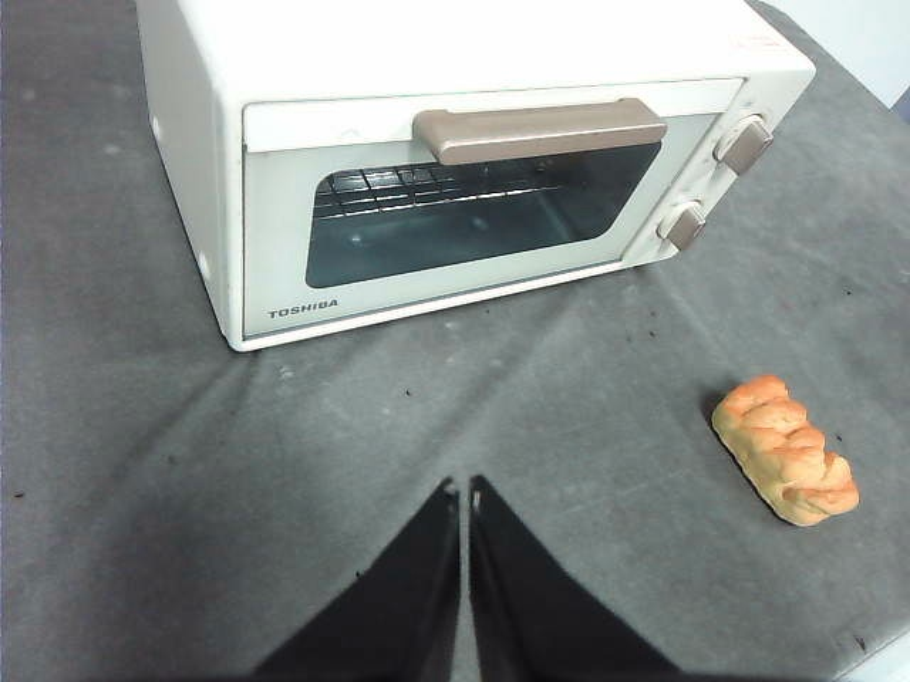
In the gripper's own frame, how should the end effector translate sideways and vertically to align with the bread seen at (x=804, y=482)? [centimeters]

right: 21.7, down: 15.9

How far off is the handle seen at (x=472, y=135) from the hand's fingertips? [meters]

0.193

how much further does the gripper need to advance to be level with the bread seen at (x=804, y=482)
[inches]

9.6

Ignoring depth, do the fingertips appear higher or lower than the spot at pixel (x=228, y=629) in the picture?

higher

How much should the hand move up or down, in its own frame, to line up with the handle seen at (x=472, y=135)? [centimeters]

up: 5.7

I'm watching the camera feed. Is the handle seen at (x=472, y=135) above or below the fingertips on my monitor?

above

